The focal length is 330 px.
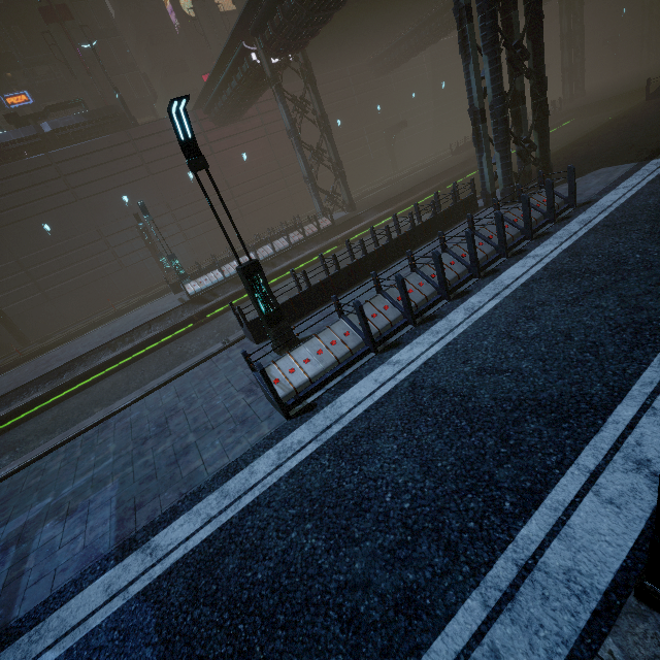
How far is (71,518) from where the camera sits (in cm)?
604

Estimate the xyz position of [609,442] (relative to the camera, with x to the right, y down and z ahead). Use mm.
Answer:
(3216, 1297, 3791)

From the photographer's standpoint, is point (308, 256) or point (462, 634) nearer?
point (462, 634)

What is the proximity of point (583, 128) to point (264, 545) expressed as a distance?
3738 centimetres

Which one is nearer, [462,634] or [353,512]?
[462,634]

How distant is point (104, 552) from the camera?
16.6ft

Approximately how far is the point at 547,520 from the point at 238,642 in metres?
3.40

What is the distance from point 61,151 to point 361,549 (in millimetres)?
34489

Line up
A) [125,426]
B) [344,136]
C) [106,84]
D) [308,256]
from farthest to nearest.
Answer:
[344,136], [106,84], [308,256], [125,426]

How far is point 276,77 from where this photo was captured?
20.2 m

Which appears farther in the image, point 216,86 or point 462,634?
point 216,86

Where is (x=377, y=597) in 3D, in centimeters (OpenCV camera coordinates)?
(48, 268, 330)

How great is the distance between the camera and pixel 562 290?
6.71m

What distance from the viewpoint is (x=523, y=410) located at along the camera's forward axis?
180 inches

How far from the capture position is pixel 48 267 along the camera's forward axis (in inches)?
1046

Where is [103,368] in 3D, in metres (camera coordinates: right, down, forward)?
(-10.92, 1.87, 15.92)

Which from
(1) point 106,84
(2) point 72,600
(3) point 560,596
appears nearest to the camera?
(3) point 560,596

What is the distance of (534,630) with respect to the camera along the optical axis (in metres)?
2.72

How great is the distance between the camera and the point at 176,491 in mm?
5656

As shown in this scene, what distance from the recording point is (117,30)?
108 ft

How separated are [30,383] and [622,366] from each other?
21.9m

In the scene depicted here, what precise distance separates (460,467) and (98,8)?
49.5 m

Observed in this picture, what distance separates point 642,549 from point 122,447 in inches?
350
